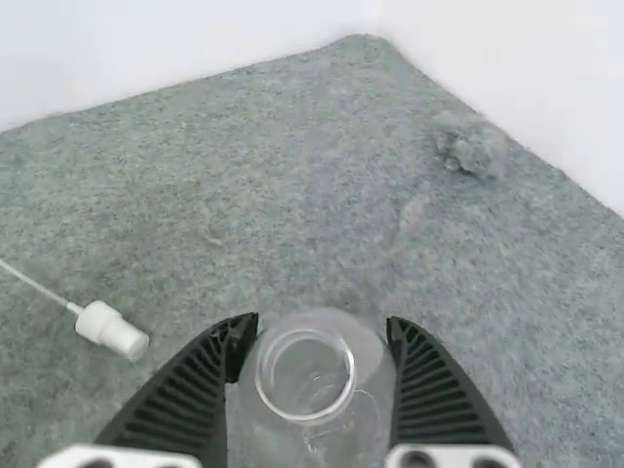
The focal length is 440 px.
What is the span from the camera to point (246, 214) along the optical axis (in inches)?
14.12

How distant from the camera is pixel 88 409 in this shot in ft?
0.84

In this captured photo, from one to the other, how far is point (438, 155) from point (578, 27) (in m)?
0.16

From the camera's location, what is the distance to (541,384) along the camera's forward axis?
0.29m

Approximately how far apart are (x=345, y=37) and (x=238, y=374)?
0.52m

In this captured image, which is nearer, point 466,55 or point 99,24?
point 99,24

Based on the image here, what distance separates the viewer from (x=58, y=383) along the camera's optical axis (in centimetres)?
26.5

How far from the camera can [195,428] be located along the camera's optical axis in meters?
0.09

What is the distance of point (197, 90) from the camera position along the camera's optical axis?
0.46 metres

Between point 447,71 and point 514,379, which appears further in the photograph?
point 447,71

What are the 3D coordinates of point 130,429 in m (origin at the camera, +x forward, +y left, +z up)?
(0.082, 0.036, -0.036)

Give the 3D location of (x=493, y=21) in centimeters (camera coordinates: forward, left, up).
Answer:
(45.2, -17.6, 21.8)

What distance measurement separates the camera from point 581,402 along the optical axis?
289mm

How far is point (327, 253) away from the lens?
0.34 metres

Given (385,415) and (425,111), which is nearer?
(385,415)

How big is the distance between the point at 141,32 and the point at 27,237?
0.24 metres

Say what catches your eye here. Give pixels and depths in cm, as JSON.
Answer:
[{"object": "bottle", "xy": [306, 374], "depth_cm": 11.7}]
